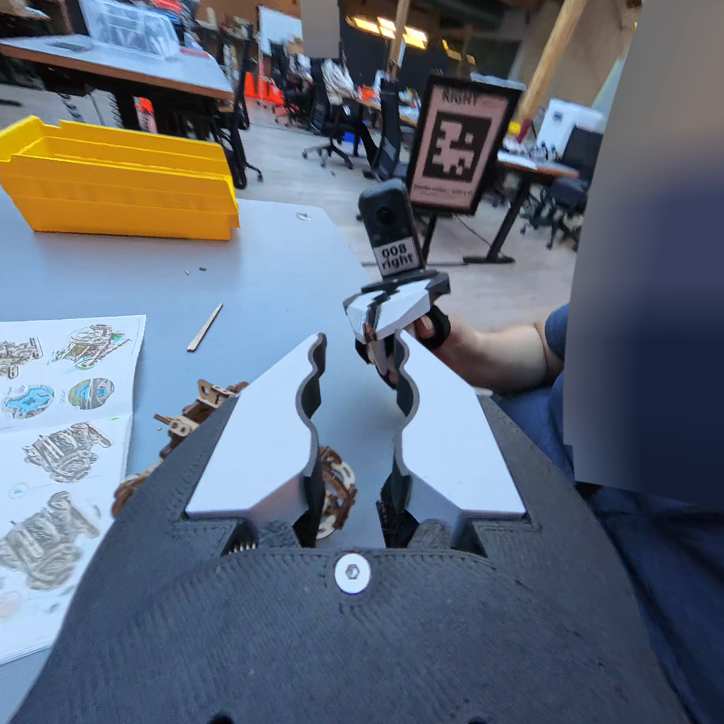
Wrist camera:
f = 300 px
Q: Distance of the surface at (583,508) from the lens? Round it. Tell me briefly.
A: Estimated at 6 centimeters.
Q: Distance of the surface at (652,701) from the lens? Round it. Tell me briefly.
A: Estimated at 4 centimeters.
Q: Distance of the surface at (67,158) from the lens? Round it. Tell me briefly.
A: Estimated at 53 centimeters.
